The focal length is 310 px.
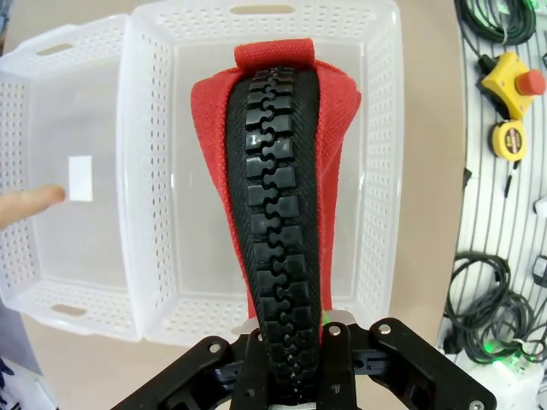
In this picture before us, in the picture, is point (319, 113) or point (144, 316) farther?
point (144, 316)

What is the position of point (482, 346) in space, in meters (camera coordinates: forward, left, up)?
(0.429, -0.370, -0.243)

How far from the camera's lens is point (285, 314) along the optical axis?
7.9 centimetres

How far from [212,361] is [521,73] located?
0.51m

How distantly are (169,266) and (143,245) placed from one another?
2.01 inches

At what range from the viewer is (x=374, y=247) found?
25.6 cm

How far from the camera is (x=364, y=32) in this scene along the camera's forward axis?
0.24m

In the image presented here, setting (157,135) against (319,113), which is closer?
(319,113)

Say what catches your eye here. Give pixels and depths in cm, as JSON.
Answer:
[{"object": "pouch", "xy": [286, 170], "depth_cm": 7.1}]

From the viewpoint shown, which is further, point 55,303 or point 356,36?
point 55,303

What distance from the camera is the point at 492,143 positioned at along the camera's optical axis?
40.3cm

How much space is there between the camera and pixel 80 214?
30.9 cm

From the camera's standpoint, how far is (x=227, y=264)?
0.31 m

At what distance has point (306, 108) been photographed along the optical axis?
0.08m

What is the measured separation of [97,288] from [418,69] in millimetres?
430

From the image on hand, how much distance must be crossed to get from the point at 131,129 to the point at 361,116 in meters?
0.20

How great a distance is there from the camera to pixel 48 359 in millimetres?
363

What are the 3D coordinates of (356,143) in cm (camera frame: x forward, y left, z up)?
(28.2, -7.7, 6.3)
